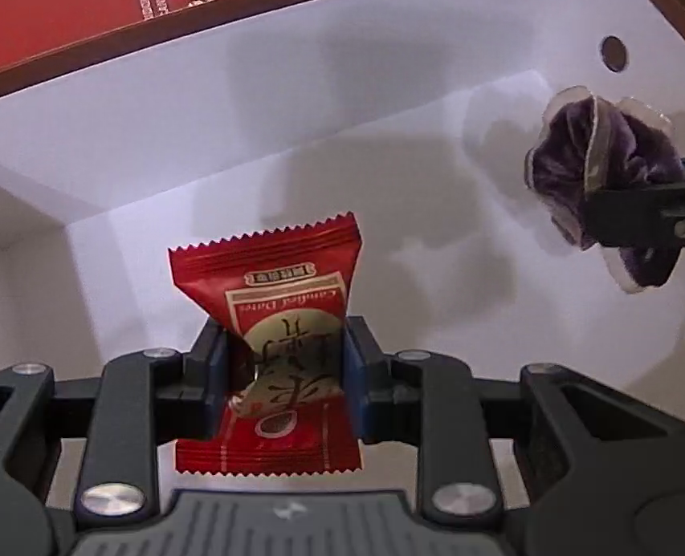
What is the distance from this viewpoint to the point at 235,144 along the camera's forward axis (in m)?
0.287

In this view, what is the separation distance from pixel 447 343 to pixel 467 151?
111mm

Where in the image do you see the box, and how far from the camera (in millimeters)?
(221, 122), 266 millimeters

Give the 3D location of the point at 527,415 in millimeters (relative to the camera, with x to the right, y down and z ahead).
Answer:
(32, 24, 98)

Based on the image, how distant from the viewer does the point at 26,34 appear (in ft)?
1.101

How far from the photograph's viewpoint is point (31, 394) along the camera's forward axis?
8.6 centimetres

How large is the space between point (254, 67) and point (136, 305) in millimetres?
125

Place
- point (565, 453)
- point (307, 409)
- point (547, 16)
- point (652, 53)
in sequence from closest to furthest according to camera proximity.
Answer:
point (565, 453) < point (307, 409) < point (652, 53) < point (547, 16)

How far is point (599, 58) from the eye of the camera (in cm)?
29.7

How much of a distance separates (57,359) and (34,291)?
3.8cm

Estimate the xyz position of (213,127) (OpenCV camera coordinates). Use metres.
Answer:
(-0.060, -0.069, 0.267)

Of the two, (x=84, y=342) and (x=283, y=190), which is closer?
(x=84, y=342)

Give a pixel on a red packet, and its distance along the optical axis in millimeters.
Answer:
[273, 314], 147 millimeters

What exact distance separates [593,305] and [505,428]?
0.219 m

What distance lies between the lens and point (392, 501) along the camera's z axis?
0.066 m

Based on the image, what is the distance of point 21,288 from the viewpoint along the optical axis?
269 millimetres

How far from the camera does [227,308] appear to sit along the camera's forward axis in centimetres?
14.5

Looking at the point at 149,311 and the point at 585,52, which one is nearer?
the point at 149,311

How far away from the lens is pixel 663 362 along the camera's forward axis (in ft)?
0.938
